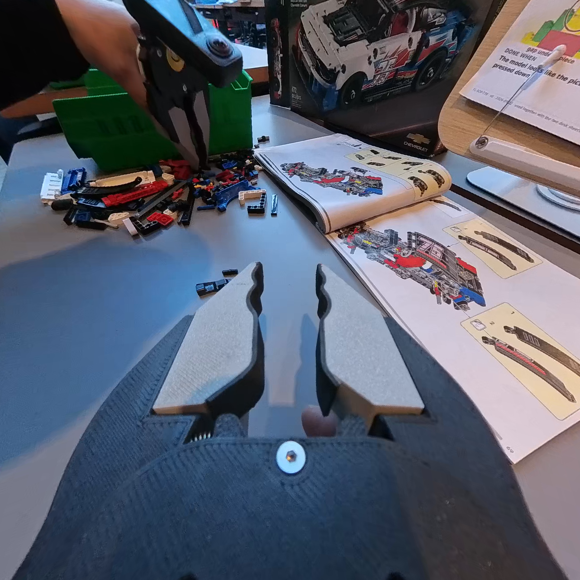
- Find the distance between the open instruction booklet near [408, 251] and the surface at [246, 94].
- Roughly 35.8 cm.
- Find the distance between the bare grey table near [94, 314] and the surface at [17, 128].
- Roughly 92.2 cm.
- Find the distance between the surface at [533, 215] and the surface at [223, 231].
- Roughly 40.0 cm.
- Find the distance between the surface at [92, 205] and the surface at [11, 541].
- Roughly 34.9 cm.
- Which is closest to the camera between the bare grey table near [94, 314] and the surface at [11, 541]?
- Should be the surface at [11, 541].
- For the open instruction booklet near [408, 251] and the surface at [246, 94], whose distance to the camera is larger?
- The surface at [246, 94] is deeper.
